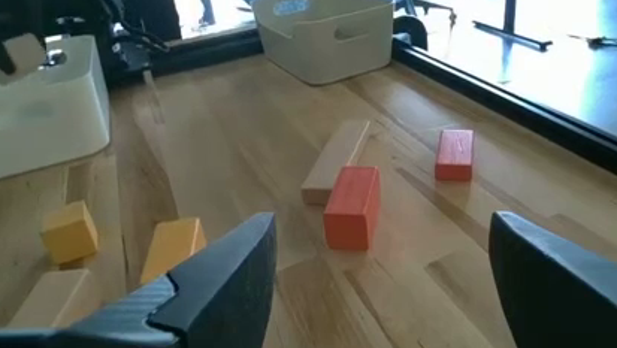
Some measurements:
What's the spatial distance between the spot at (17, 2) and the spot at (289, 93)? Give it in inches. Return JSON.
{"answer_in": 11.4}
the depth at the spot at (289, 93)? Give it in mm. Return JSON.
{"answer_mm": 597}
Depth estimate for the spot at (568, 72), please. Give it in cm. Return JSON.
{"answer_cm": 271.6}
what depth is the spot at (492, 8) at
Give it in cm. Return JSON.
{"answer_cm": 381.6}
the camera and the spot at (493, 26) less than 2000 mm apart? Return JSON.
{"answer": false}
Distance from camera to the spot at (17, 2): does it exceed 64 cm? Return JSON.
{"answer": false}
